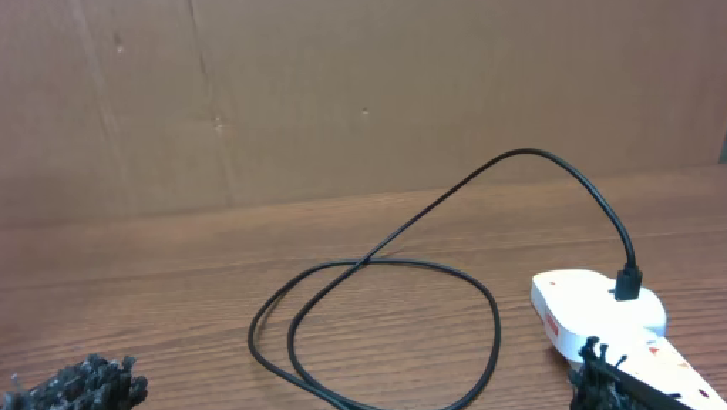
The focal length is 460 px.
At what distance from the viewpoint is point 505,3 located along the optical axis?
546mm

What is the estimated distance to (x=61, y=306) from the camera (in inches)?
17.87

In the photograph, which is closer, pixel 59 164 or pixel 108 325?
pixel 108 325

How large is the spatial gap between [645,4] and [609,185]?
0.217 metres

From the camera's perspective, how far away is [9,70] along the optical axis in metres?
0.563

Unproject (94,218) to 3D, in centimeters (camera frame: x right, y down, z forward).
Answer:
(-38.4, 1.9, 64.8)

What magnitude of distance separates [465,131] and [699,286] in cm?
31.0

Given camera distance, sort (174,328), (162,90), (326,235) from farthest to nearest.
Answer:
(162,90)
(326,235)
(174,328)

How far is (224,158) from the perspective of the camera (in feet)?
2.027

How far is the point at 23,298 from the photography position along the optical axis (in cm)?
47.5

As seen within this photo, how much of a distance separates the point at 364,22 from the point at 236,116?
0.654 feet

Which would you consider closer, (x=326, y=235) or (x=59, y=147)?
(x=326, y=235)

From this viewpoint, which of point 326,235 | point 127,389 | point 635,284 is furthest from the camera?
point 326,235

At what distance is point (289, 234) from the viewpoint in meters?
0.555

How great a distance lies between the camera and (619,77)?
0.585 meters

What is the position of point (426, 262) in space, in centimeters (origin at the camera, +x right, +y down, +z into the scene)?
(6.2, 5.8, 46.4)

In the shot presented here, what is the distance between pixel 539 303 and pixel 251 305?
25.5 cm

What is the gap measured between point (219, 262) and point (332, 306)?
0.523 feet

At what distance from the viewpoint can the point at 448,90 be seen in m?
0.587

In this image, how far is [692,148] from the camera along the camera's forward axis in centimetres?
62.6

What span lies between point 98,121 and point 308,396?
47.4 centimetres

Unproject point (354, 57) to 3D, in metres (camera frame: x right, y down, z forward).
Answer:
(-0.011, -0.181, 0.569)
